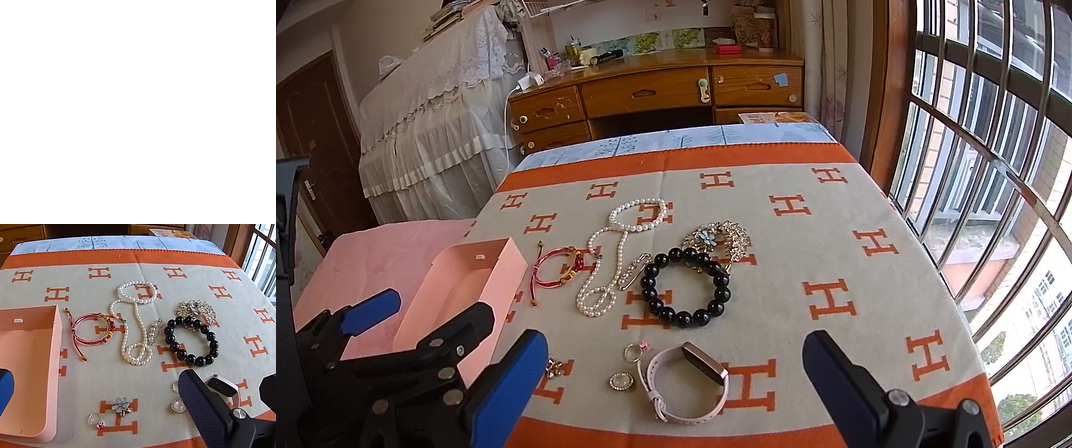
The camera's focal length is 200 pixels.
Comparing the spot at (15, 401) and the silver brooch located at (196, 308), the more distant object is the silver brooch located at (196, 308).
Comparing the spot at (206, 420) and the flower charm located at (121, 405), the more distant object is the flower charm located at (121, 405).
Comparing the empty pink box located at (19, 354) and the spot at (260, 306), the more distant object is the spot at (260, 306).
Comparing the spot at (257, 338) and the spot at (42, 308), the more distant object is the spot at (257, 338).
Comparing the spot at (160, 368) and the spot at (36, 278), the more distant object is the spot at (36, 278).
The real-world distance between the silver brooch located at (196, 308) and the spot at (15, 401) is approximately 324 mm.
